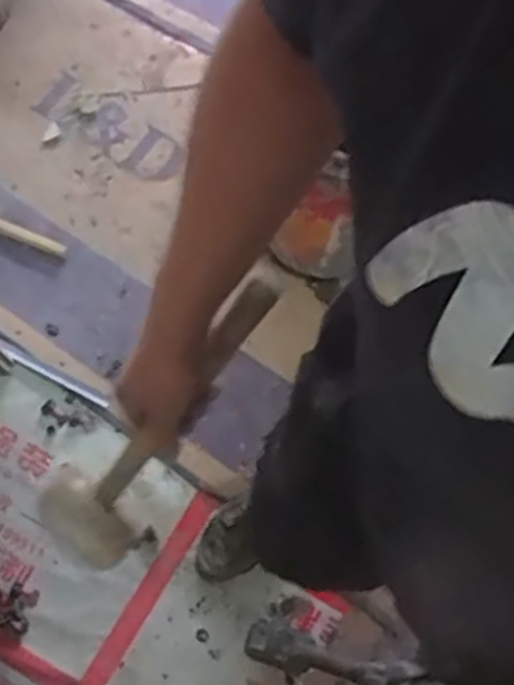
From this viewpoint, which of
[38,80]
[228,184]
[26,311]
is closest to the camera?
[228,184]

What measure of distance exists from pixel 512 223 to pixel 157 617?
1227 millimetres

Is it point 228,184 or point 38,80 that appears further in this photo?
point 38,80

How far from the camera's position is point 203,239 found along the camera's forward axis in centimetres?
58.5

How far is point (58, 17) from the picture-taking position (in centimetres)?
178.3

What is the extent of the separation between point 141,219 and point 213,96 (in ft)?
3.617

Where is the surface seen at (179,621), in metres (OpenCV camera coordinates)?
(-0.137, 0.498, 1.317)

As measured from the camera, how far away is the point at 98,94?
171.4 cm

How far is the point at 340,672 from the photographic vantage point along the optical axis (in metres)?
1.253

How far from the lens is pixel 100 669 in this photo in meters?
1.271

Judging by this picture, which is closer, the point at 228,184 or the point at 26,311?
the point at 228,184

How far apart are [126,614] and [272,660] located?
271 mm

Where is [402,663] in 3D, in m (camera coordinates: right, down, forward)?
(0.230, 0.513, 1.217)

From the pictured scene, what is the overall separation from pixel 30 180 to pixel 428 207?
150.3 centimetres

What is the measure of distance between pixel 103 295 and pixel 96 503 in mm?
895

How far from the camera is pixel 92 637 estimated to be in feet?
4.236

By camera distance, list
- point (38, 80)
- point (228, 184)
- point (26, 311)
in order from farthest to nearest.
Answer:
point (38, 80), point (26, 311), point (228, 184)

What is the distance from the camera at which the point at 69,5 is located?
1.800 metres

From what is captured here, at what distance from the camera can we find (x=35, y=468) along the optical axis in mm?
1401

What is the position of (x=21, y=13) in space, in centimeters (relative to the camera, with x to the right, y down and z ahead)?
(-52.8, -72.1, 174.8)

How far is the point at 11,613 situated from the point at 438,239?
124.1 centimetres

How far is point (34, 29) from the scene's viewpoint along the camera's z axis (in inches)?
69.06
